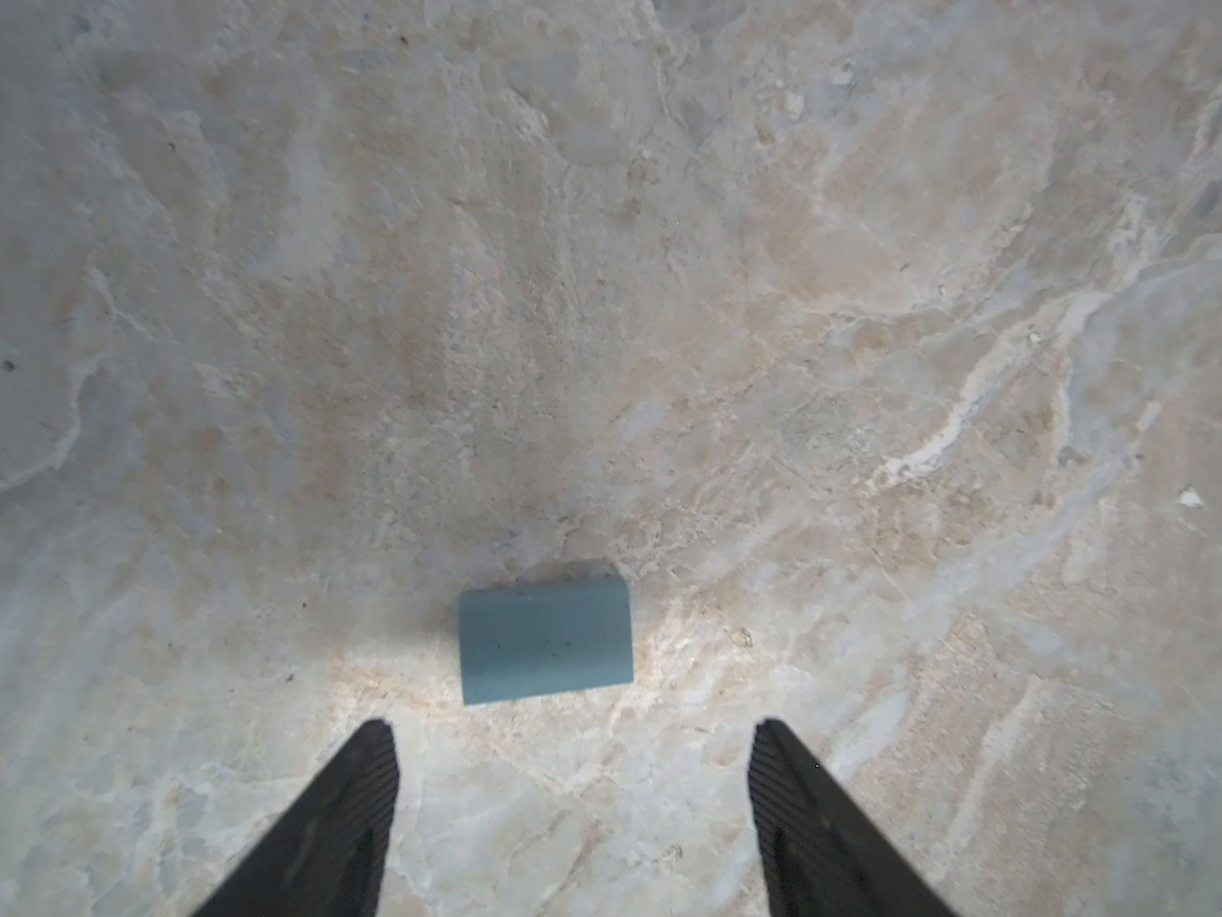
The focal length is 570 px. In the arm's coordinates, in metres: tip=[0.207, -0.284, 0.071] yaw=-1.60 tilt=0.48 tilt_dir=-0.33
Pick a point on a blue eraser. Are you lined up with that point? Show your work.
Blue eraser: pixel (546, 638)
Spot straight below the gripper: (548, 631)
Error right in the picture ≈ -0.001 m
Error up in the picture ≈ -0.002 m
Picture right, in the arm's axes = (cos(yaw), sin(yaw)) = (cos(-1.60), sin(-1.60)) = (-0.029, -1.000)
Picture up, in the arm's axes = (-sin(yaw), cos(yaw)) = (1.000, -0.029)
Move = error right × picture right + error up × picture up = -0.001 × (-0.029, -1.000) + (-0.002) × (1.000, -0.029) = (-0.002, 0.001) m
Goal = tip + move = (0.207, -0.284) + (-0.002, 0.001) = (0.205, -0.283) m
Distance to move = √((-0.002)² + 0.001²) = 0.002 m
Lined up (within 0.02 m)? 0.002 < 0.02, so yes
